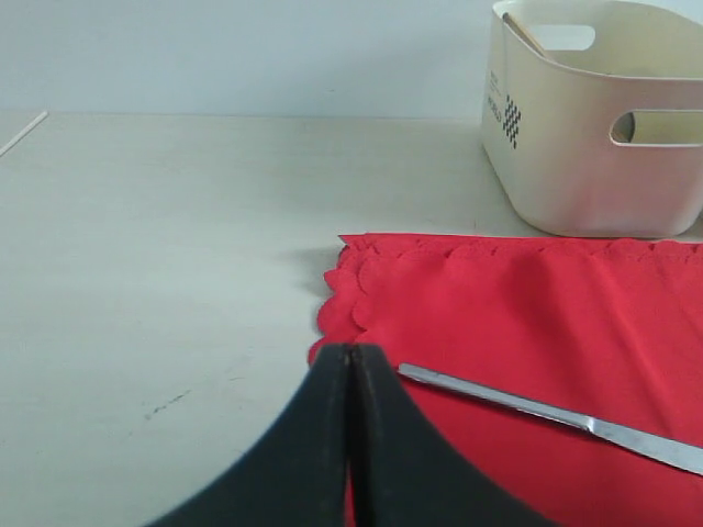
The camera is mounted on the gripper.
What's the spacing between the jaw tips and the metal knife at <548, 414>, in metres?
Around 0.226m to the metal knife at <548, 414>.
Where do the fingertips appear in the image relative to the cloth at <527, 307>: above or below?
The fingertips appear below the cloth at <527, 307> in the image.
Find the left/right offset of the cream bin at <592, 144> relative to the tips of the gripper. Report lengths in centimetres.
Best guess: 16.9cm right.
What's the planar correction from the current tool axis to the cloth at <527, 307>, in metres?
It's 0.120m right and 0.102m down in the gripper's frame.
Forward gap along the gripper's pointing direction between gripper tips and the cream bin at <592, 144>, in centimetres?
Still 28.1cm.
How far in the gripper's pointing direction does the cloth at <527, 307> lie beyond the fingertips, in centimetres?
The cloth at <527, 307> is 22.9cm ahead.
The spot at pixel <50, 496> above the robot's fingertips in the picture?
No.
